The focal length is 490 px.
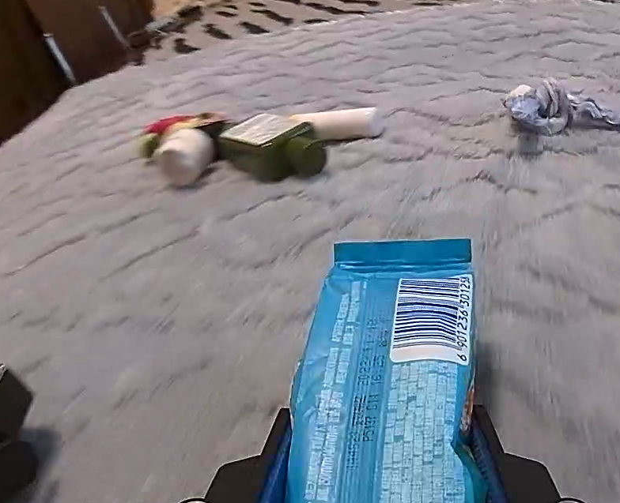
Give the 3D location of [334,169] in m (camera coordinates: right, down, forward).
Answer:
(0.013, -0.048, 0.280)

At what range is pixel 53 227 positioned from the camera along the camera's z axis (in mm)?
334

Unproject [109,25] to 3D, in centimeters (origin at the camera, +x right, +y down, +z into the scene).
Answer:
(-79.6, -88.4, 163.9)

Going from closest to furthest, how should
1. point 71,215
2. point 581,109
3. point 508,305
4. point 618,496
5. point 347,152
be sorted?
point 618,496 → point 508,305 → point 581,109 → point 347,152 → point 71,215

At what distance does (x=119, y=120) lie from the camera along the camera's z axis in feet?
1.706

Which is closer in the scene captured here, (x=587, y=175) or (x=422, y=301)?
(x=422, y=301)

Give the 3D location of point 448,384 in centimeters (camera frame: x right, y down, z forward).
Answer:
(3.0, 2.8, 9.9)

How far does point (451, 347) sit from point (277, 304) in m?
0.102

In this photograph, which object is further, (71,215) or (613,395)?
(71,215)

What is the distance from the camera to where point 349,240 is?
21.9cm

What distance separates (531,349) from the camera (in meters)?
0.141

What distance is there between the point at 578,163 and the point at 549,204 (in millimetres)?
44

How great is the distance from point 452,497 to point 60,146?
1.927 feet

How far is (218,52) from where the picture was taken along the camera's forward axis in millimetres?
668

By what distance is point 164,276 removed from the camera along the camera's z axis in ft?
0.788

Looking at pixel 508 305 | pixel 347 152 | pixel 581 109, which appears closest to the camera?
pixel 508 305

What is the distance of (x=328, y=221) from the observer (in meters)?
0.236

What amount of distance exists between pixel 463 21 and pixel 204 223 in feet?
1.350

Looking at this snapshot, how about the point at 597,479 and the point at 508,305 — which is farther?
the point at 508,305

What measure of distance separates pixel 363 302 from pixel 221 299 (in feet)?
0.339

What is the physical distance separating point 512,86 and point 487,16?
0.852 ft

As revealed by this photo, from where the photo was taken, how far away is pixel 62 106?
0.738 m

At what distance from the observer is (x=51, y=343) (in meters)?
0.223
